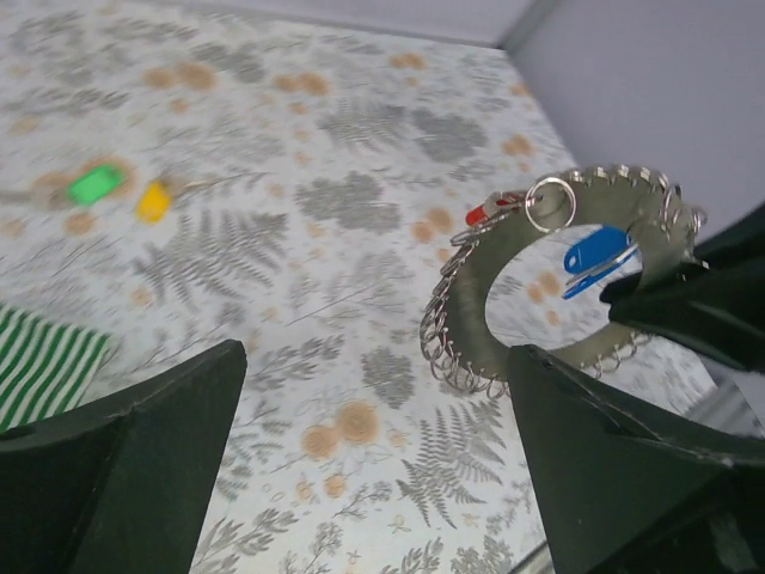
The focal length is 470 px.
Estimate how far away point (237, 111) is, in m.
0.515
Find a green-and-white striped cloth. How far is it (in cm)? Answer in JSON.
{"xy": [51, 359], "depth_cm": 31.2}
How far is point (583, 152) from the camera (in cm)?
86.0
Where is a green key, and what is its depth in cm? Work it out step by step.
Pixel: (102, 179)
Opposite edges: (71, 200), (117, 170)
Apparent size = sqrt((117 - 71)**2 + (200 - 170)**2) = 55 px
Physical size ~ 4.8 cm
Distance from the camera = focal length * physical size / apparent size = 470 * 4.8 / 55 = 41.0 cm
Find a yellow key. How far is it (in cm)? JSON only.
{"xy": [155, 202], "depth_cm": 42.2}
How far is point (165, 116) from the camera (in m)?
0.469
